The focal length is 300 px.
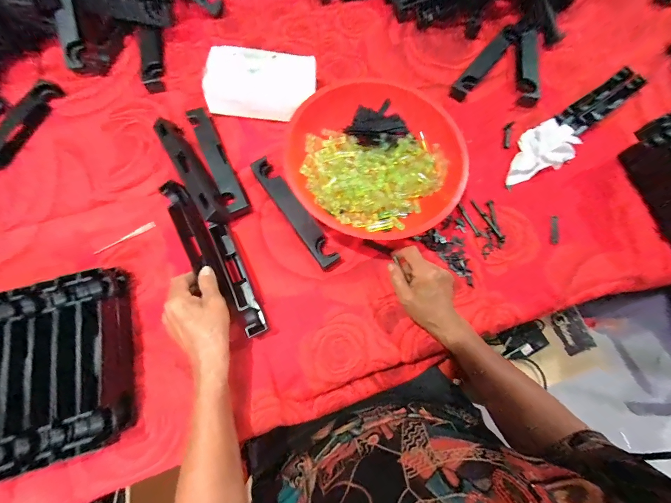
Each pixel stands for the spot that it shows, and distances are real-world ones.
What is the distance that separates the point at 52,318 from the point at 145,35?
0.496 m

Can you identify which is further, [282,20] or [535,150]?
[282,20]

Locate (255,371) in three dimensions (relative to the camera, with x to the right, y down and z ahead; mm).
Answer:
(-102, 153, 383)

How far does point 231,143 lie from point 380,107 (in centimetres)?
24.4

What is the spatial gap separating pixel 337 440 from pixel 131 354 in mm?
281

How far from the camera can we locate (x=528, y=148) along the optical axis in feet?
1.617

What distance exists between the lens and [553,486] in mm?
231

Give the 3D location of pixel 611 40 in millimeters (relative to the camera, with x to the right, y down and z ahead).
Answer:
(643, -491, 703)

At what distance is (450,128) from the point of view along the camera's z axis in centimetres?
43.7

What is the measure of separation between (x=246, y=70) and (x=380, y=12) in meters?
0.318

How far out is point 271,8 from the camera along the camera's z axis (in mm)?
589

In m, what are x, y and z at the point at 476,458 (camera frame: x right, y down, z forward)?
(0.121, 0.178, 0.259)

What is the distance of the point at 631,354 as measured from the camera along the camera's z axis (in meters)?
0.875

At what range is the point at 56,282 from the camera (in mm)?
350

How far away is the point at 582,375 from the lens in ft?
2.920

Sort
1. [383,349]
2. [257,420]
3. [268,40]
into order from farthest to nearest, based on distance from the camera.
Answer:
[268,40] > [383,349] > [257,420]

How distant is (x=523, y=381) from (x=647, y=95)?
649 millimetres

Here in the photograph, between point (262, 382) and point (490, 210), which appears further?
point (490, 210)

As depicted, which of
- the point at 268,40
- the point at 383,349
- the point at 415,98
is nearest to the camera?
the point at 383,349

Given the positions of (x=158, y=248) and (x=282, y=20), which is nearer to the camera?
(x=158, y=248)

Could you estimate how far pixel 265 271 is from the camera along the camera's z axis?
0.422 meters

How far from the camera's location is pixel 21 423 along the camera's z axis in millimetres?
314

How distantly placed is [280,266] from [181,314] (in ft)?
0.458
